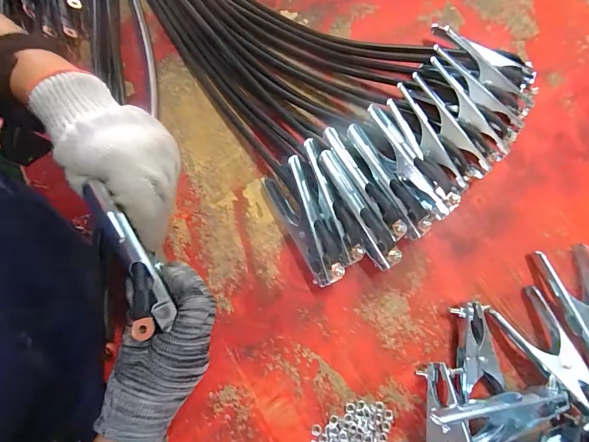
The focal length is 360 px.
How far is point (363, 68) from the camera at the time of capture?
0.445m

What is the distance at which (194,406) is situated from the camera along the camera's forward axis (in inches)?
14.62

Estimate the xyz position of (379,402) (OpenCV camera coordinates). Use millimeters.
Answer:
(89, 188, 369)

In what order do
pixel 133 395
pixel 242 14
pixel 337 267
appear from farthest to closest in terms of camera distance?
pixel 242 14 > pixel 337 267 > pixel 133 395

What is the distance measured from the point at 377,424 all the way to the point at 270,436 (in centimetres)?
11.0

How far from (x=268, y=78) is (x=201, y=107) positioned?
0.090 m

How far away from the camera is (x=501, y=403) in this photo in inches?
12.83

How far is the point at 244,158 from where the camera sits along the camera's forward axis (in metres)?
0.432

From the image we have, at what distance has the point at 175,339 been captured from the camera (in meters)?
0.265

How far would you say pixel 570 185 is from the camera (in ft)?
1.385

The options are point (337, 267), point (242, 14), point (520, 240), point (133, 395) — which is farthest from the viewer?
point (242, 14)

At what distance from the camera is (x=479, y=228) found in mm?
410

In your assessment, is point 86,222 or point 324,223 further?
point 86,222

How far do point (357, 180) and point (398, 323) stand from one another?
0.525 feet

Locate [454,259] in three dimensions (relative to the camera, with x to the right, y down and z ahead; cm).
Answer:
(18.1, 4.4, 40.1)

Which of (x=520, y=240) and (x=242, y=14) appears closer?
(x=520, y=240)

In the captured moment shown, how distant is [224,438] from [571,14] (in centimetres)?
67.0

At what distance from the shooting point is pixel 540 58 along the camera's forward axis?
1.522ft

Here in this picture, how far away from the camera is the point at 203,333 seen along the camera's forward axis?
0.926ft

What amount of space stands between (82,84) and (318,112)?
0.823 feet

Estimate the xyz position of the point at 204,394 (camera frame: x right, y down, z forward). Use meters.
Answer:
(-0.092, 0.179, 0.374)

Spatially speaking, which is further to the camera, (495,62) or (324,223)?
(495,62)

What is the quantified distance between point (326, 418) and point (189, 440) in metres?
0.139
